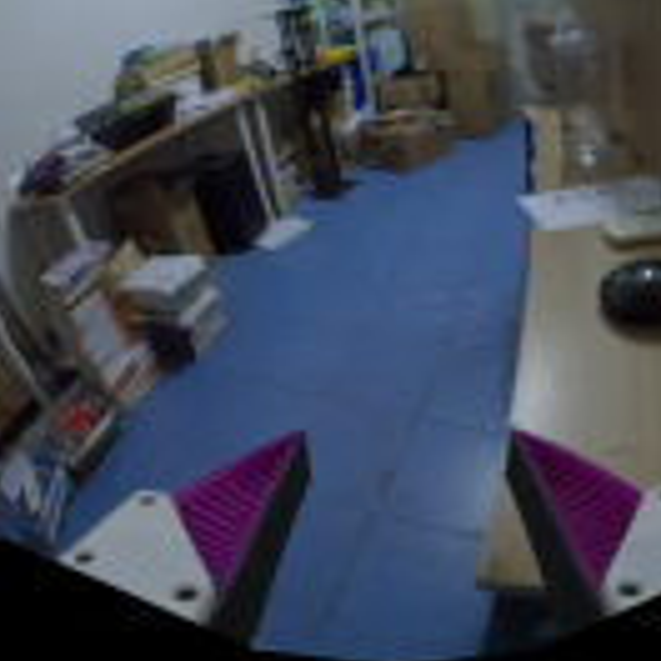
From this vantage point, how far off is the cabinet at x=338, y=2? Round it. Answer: 107 in.
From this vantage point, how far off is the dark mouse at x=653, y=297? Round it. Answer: 11 in.
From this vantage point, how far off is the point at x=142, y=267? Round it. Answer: 64 in.
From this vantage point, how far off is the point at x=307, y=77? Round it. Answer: 94 in.
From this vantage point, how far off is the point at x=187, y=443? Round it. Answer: 51 in.
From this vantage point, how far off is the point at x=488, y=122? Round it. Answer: 111 in.
